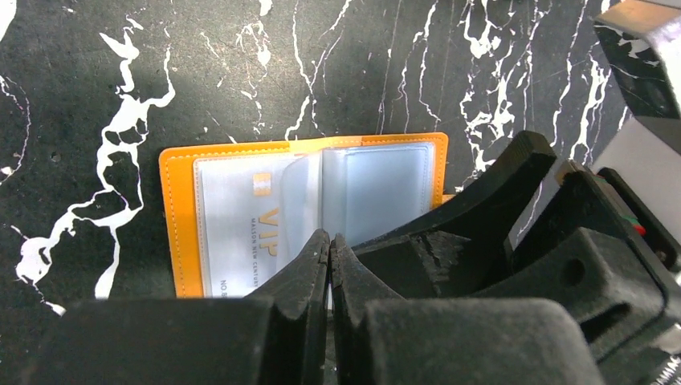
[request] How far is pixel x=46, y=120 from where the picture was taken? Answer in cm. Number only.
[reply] 13.3
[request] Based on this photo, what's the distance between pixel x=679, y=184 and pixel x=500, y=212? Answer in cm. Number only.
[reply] 5.5
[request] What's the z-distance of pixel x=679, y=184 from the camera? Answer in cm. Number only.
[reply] 10.1
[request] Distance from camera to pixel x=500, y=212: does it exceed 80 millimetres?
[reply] Yes.
